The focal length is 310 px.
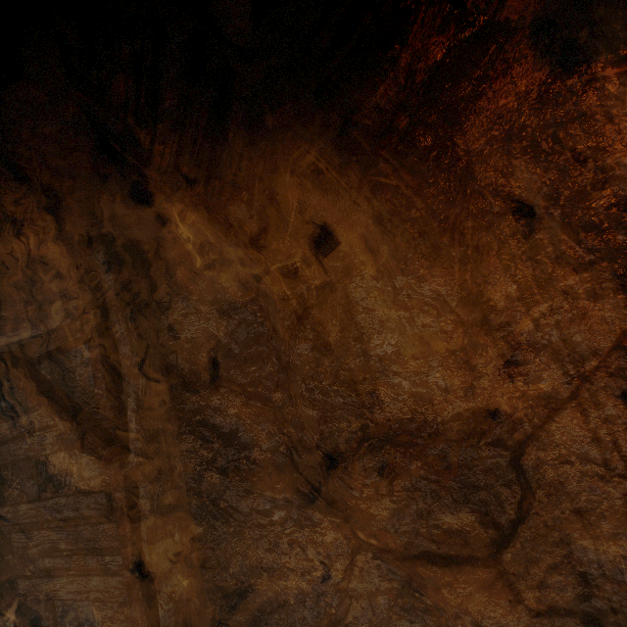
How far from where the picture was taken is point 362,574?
290 centimetres

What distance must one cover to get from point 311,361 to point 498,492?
1634 mm

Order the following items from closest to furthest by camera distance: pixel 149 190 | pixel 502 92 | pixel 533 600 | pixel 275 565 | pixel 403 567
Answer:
pixel 502 92 < pixel 149 190 < pixel 533 600 < pixel 403 567 < pixel 275 565

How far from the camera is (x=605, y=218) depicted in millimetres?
2062

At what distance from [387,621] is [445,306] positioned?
294cm

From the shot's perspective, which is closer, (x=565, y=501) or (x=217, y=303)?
(x=565, y=501)

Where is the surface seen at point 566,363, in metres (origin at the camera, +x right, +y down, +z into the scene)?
(1.76, 0.35, 2.18)

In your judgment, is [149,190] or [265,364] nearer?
[149,190]

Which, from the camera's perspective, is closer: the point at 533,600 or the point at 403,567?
the point at 533,600

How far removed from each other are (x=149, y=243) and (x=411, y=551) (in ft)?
11.5

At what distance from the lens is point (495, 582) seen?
2367 millimetres

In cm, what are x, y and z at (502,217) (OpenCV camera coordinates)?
(133, -68, 221)

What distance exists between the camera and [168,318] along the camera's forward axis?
3262mm

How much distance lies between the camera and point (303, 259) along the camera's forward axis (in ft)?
7.70

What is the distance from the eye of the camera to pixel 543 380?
2.21m

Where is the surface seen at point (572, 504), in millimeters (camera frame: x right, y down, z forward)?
(1853, 1363, 2242)

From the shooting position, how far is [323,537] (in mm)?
2975

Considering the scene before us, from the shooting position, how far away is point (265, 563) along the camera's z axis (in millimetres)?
3145

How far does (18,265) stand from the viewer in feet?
9.50

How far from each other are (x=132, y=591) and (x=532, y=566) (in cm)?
319

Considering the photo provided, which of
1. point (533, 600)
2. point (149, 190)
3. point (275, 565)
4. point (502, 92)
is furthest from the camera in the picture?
point (275, 565)

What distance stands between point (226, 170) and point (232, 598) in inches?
153

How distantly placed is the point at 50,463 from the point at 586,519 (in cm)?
572
